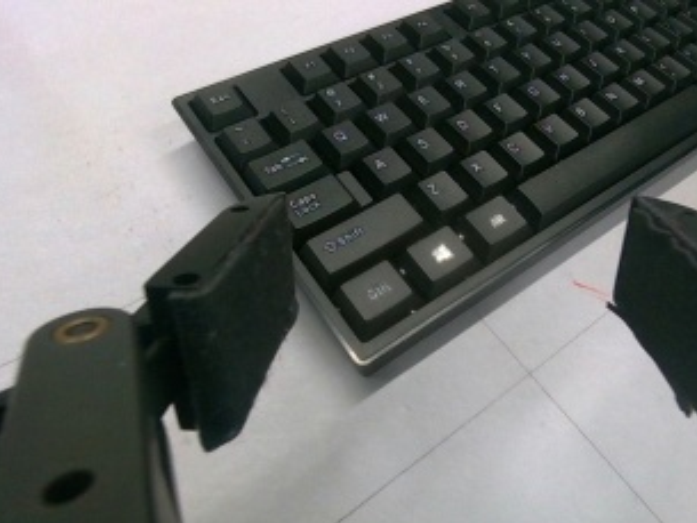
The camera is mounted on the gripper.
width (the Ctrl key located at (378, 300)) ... 2cm
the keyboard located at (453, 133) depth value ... 18cm
